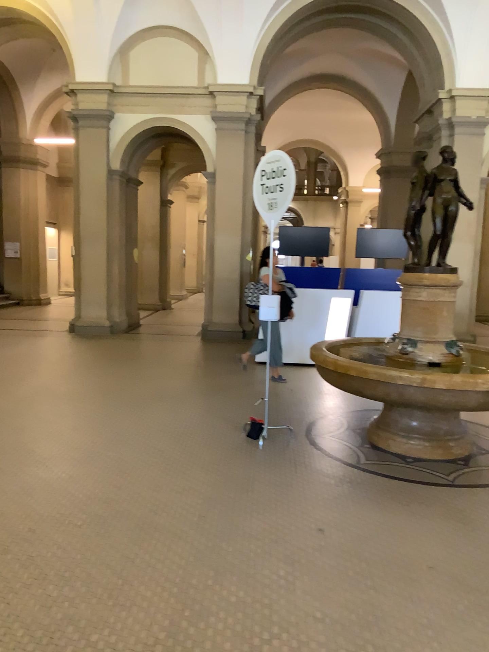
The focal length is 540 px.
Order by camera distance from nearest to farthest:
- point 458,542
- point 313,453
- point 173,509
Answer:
point 458,542 → point 173,509 → point 313,453

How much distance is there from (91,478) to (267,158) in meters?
2.93

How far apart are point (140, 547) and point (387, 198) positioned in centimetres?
363

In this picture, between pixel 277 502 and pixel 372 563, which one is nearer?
pixel 372 563

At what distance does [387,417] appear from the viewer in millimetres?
4684

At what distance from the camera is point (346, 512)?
11.2ft

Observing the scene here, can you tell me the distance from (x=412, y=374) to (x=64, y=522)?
8.49 ft

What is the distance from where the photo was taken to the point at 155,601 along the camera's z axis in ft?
8.13

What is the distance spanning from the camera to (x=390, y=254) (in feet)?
15.8

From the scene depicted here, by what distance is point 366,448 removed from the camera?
4465mm

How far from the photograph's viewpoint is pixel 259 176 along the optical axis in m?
4.72

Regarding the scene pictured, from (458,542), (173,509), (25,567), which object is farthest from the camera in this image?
(173,509)

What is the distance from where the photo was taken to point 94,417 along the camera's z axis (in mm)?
4996

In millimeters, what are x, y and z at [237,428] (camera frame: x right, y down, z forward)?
(-61, 1005, 4992)

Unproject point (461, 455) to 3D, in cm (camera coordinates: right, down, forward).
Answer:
(172, 108, 428)

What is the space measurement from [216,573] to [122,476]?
4.37 ft

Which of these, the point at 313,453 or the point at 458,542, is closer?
the point at 458,542

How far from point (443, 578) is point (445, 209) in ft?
9.80

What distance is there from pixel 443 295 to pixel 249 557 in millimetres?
2797

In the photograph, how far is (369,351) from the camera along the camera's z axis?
467 centimetres

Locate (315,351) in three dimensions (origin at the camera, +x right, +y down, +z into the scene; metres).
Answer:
(0.62, 0.28, 4.62)

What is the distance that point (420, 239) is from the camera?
4645 millimetres
